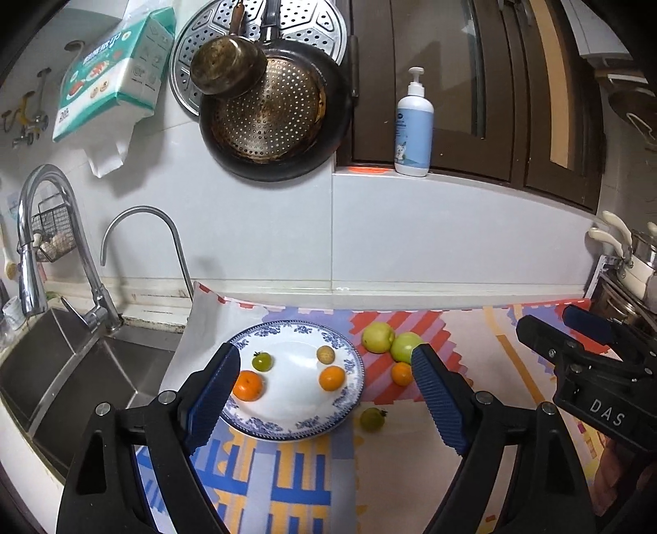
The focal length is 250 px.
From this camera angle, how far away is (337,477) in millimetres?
206

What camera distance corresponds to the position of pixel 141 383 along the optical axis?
32.0 centimetres

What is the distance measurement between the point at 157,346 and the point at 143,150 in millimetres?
369

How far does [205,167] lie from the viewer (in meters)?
0.351

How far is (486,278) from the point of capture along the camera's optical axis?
432 millimetres

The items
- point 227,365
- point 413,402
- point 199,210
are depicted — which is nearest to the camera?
point 227,365

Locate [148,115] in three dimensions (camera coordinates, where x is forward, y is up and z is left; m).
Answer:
(0.261, 0.259, 0.281)

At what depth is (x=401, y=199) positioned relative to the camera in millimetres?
370

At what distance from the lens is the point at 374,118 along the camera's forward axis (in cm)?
36.7

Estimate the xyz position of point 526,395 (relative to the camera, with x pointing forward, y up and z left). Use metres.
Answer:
(0.262, -0.178, -0.307)

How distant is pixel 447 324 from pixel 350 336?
0.184 m

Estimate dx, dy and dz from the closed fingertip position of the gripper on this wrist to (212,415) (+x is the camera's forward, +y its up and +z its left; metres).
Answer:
(-0.054, -0.015, 0.041)

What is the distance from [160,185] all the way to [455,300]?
59.5 centimetres

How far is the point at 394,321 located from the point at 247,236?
297mm

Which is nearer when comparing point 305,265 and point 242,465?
point 242,465

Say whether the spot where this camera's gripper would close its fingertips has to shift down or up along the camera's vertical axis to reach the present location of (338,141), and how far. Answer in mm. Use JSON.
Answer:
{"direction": "up", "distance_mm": 231}

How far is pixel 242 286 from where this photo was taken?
457 millimetres

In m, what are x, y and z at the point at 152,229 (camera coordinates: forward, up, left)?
(0.408, 0.098, 0.342)

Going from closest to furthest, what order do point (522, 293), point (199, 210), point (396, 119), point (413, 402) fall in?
1. point (413, 402)
2. point (396, 119)
3. point (199, 210)
4. point (522, 293)

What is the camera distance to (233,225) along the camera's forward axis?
40.3 centimetres

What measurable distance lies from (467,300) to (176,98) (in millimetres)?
647

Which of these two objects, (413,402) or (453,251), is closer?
(413,402)

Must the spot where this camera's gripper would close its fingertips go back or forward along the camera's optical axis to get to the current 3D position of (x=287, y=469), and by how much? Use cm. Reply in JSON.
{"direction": "forward", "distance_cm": 8.3}

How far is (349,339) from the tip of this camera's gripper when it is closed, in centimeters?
28.5

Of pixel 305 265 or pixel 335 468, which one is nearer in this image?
pixel 335 468

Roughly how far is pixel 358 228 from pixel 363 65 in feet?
0.979

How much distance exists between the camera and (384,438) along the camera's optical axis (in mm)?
248
